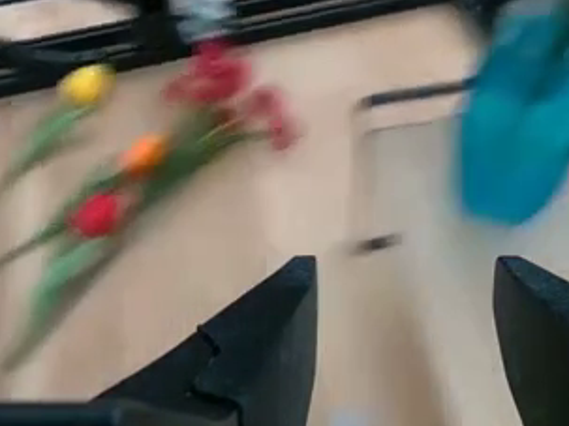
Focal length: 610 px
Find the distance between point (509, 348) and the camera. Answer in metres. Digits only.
0.10

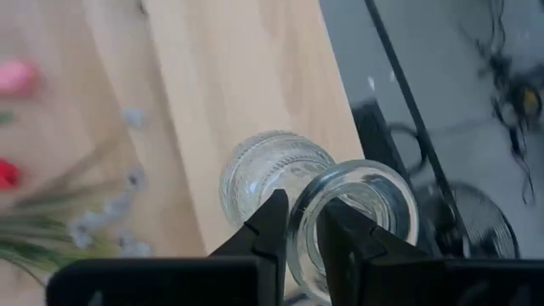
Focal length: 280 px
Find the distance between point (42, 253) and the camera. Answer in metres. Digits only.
0.32

